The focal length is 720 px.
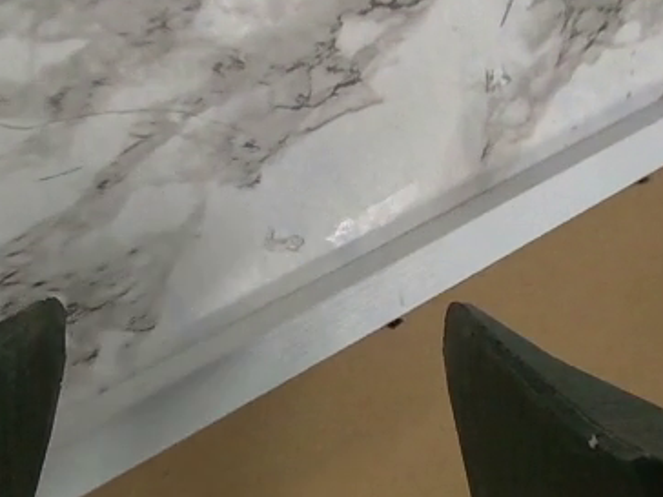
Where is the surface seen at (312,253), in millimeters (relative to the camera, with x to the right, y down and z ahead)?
(-6, 1, 199)

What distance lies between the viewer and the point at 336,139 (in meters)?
0.198

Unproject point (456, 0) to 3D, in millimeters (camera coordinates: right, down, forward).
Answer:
(36, -73, 210)

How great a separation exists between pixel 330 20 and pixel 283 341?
3.49 inches

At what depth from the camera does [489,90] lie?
8.64 inches

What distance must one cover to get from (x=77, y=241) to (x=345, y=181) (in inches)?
2.93

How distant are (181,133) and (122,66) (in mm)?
22

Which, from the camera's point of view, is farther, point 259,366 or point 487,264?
point 487,264

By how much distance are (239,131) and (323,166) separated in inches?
1.03

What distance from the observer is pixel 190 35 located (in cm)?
17.5

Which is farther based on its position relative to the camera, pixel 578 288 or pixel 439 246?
pixel 578 288

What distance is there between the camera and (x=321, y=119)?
195mm

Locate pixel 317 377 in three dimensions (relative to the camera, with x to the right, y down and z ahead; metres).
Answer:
(-0.004, 0.035, 0.195)

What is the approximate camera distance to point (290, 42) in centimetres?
18.8

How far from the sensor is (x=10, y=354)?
11.5cm

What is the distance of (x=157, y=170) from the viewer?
17.6 centimetres

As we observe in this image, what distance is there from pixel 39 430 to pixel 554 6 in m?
0.193

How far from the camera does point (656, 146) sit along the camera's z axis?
0.244 metres

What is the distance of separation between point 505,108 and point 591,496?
0.161 meters

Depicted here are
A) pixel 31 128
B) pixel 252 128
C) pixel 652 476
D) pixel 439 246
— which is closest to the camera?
pixel 652 476

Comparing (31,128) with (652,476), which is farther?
(31,128)

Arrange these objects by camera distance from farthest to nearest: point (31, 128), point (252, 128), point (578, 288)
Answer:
1. point (578, 288)
2. point (252, 128)
3. point (31, 128)

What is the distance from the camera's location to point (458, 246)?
0.700 ft
